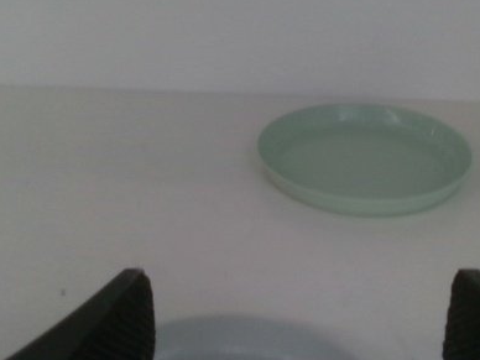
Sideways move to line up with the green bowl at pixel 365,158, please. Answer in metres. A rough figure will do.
Right 0.08 m

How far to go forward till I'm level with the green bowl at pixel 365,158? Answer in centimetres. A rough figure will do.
37 cm

